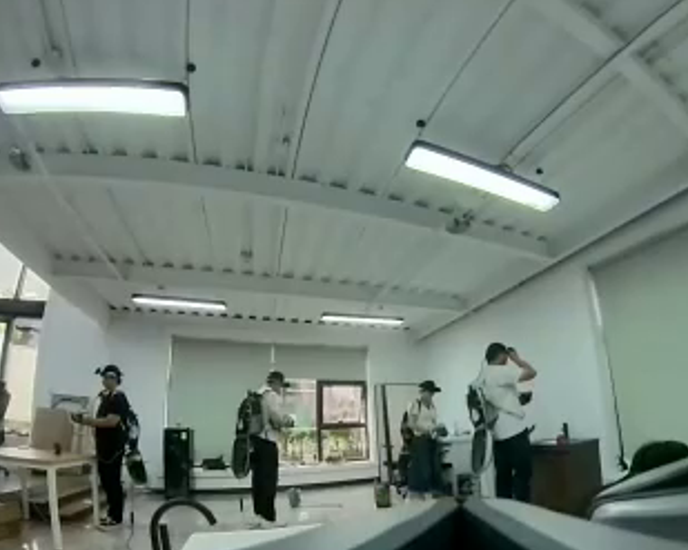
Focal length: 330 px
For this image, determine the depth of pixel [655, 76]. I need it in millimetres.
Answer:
1282 millimetres
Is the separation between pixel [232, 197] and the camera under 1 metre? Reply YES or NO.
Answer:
NO
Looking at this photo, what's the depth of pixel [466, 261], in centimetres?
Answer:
378.8 centimetres
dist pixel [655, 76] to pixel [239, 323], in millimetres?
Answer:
5570 millimetres
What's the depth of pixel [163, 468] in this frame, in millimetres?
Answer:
4453 millimetres
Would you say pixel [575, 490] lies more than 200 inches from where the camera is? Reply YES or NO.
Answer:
NO
